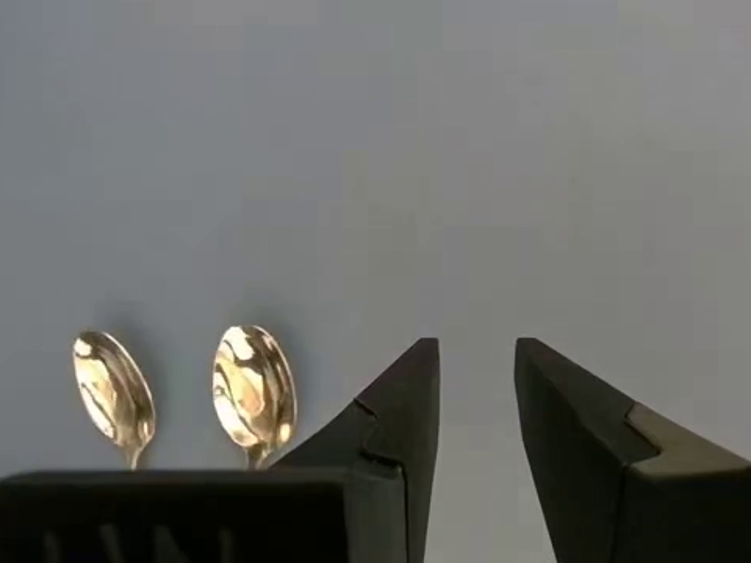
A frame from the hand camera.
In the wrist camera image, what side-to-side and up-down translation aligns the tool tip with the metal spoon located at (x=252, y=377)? left 8.3cm, down 4.7cm
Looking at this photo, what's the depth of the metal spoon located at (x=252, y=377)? 19.3cm
